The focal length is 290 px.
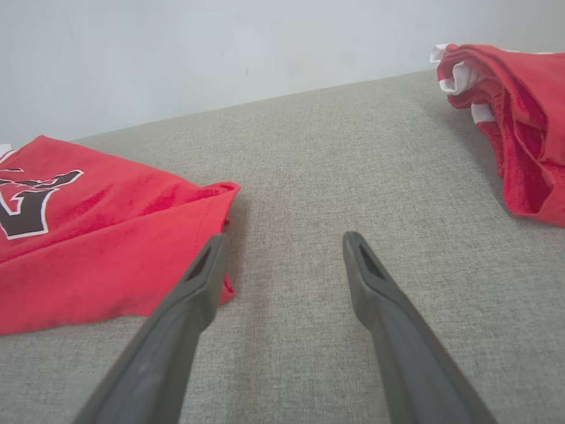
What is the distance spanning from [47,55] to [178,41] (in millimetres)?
239

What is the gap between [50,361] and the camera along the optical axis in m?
0.149

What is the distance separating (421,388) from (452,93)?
0.194 metres

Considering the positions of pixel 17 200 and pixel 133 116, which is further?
pixel 133 116

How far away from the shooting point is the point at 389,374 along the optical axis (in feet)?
0.223

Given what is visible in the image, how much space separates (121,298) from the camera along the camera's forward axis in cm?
14.5

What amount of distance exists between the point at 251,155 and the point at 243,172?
2.5 cm

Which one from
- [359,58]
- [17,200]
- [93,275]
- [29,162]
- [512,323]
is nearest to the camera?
[512,323]

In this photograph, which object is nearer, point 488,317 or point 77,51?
point 488,317

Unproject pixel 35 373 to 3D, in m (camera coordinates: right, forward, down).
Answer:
(-0.124, 0.146, 0.081)

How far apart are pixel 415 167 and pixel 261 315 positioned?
0.436 feet

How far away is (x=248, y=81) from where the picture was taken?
0.475 m

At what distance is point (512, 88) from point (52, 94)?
2.254 feet

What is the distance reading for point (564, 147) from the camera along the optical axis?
119mm

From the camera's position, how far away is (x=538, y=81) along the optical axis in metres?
0.131

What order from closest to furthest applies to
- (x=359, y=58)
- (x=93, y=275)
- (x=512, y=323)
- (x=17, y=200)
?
(x=512, y=323) < (x=93, y=275) < (x=17, y=200) < (x=359, y=58)

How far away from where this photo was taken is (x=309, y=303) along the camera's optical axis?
138 millimetres

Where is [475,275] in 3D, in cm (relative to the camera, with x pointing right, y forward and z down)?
(8.9, 12.9, 2.9)

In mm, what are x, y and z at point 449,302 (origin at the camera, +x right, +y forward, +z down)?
(74, 124, 40)

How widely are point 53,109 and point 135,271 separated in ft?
1.947

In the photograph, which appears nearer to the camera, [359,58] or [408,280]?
[408,280]

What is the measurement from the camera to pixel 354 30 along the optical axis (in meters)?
0.405

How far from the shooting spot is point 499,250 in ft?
0.438
